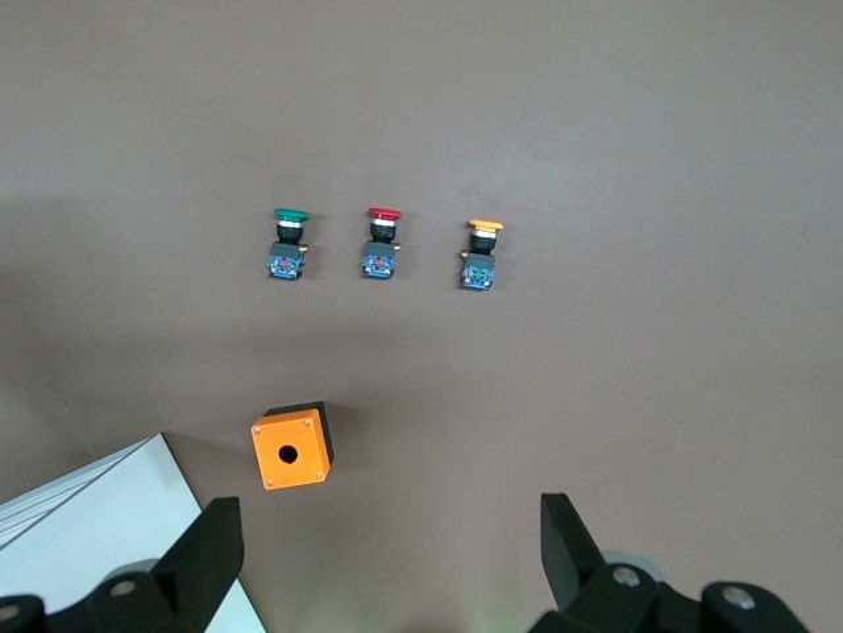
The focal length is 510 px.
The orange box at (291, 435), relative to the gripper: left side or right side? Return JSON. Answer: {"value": "left"}
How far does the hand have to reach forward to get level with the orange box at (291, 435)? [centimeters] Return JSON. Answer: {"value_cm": 39.9}
